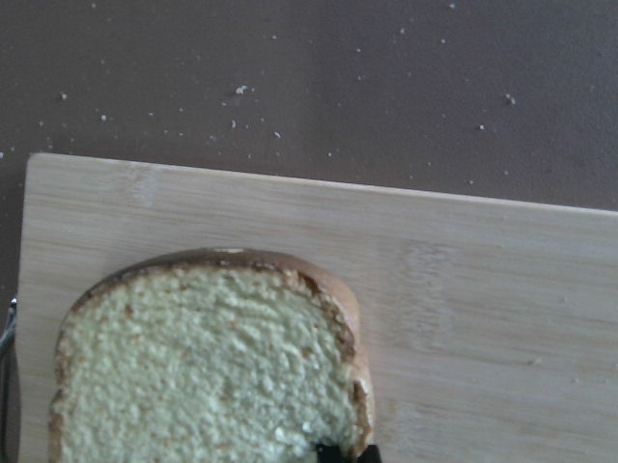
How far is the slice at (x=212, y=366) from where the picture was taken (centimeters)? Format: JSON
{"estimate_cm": 14.5}
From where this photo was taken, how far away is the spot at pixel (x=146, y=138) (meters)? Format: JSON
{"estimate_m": 0.189}
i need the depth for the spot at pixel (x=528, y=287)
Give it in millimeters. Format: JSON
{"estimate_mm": 151}
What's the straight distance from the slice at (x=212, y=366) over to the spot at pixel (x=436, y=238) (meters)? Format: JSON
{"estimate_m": 0.087}
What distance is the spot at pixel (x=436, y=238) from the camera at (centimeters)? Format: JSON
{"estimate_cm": 15.5}
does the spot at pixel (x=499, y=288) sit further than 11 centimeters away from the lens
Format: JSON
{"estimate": true}
